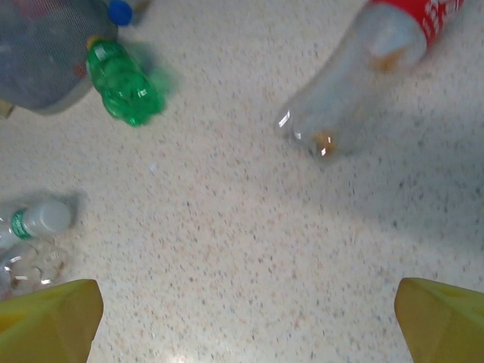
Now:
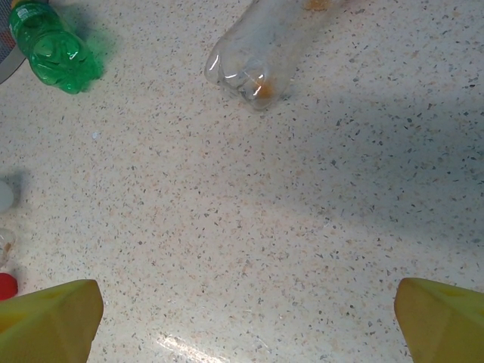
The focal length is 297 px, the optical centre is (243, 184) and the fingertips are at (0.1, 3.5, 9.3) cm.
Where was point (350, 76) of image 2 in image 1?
[415, 139]
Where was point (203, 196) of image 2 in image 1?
[258, 241]
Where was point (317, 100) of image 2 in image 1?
[379, 159]
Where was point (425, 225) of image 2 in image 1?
out of view
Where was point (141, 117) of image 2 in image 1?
[198, 155]
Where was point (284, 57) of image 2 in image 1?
[349, 119]
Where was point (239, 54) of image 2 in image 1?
[310, 114]
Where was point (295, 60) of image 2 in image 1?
[359, 121]
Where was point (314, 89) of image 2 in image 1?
[377, 148]
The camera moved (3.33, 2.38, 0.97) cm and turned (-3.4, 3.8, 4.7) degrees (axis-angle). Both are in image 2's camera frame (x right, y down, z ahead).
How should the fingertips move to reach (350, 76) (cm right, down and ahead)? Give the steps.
In image 1: (415, 139)
Lens distortion: small
Corrected for the turn = (415, 139) rotated by (3.4, -3.8, -4.7) degrees = (387, 110)
Disparity in x = 387 − 350 = 37 px
Pixels from centre = 387 − 243 = 144 px
Depth = (focal length × move right − pixels from centre × move ahead) ÷ disparity = (297 × 3.33 − 144 × 0.97) ÷ 37 = (989.01 − 139.68) ÷ 37 = 849.33 ÷ 37 = 23.0 cm
Right of the camera ≈ 8.4 cm
Down from the camera ≈ -8.4 cm
From the fingertips = (right, down, depth) − fingertips = (8.4, -8.4, 23.0) − (0.1, 3.5, 9.3) = (8.3, -11.9, 13.7) cm
If I closed now, would that point be between the fingertips? no
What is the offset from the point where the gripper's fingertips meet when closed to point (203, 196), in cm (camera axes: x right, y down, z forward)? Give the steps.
In image 1: (258, 241)
Lens distortion: small
Corrected for the turn = (258, 241) rotated by (3.4, -3.8, -4.7) degrees = (242, 222)
Disparity in x = 242 − 203 = 39 px
Pixels from centre = 242 − 243 = -1 px
Depth = (focal length × move right − pixels from centre × move ahead) ÷ disparity = (297 × 3.33 − (-1) × 0.97) ÷ 39 = (989.01 − (-0.97)) ÷ 39 = 989.98 ÷ 39 = 25.4 cm
Right of the camera = (x − centre x) × depth ÷ focal length = (203 − 243) × 25.4 ÷ 297 = -3.4 cm
Down from the camera = (y − centre y) × depth ÷ focal length = (196 − 184) × 25.4 ÷ 297 = 1.0 cm
From the fingertips = (right, down, depth) − fingertips = (-3.4, 1.0, 25.4) − (0.1, 3.5, 9.3) = (-3.5, -2.5, 16.1) cm
If I closed now, would that point be between the fingertips? no
